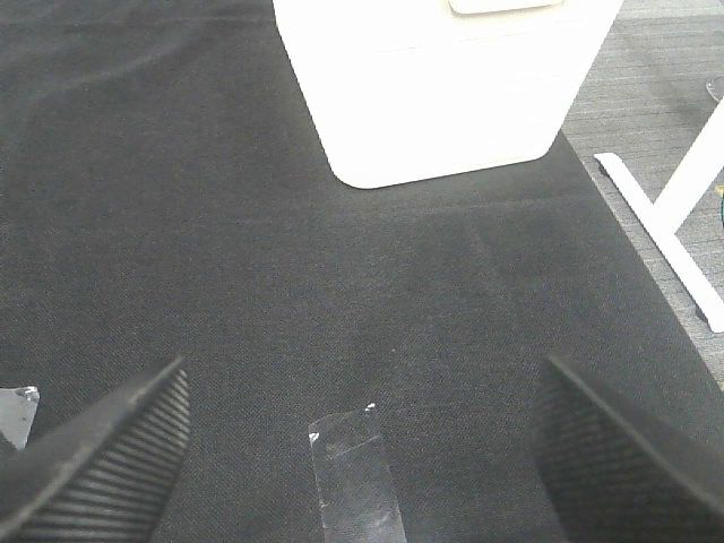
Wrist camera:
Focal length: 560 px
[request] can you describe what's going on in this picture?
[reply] a dark cloth covers most of the view, with a white plastic container sitting on it near the top. there are strips of shiny clear tape on the cloth, and a white metal leg stands on grey flooring off to the right. two ribbed dark gripper fingers poke in at the bottom corners.
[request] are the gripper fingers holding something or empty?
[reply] they're apart with nothing between them but the cloth and tape.
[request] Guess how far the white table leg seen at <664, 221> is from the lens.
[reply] 133.8 cm
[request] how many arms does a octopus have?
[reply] eight
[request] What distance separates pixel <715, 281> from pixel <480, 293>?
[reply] 111.7 cm
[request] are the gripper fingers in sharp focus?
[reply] no, they look a bit blurry compared with the cloth.
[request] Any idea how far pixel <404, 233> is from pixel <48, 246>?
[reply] 27.9 cm
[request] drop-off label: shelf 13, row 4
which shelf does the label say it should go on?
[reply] shelf 13
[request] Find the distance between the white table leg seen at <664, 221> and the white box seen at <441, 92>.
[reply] 112.7 cm
